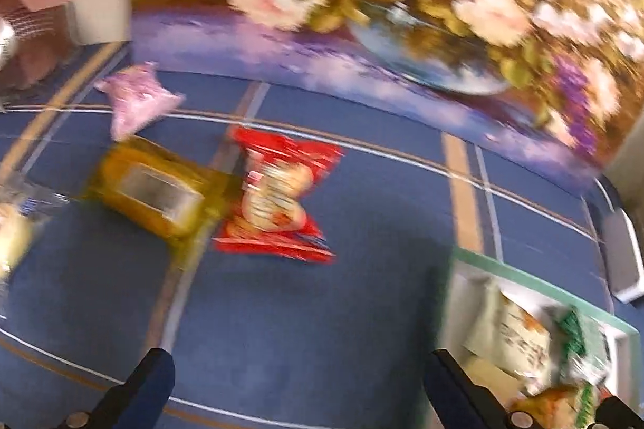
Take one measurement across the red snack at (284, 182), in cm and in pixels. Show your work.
Actual span ≈ 7.6 cm
Edges: (272, 254), (292, 139)
Apparent span = sqrt((292 - 272)^2 + (254 - 139)^2) = 117 px
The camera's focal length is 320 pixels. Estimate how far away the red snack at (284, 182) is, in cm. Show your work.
Depth = focal length * actual span / apparent span = 320 * 7.6 / 117 = 20.8 cm
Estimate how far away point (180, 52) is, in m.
0.274
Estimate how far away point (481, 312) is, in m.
0.201
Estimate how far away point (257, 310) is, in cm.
19.8
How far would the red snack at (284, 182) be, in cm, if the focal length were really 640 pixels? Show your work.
Depth = focal length * actual span / apparent span = 640 * 7.6 / 117 = 41.6 cm
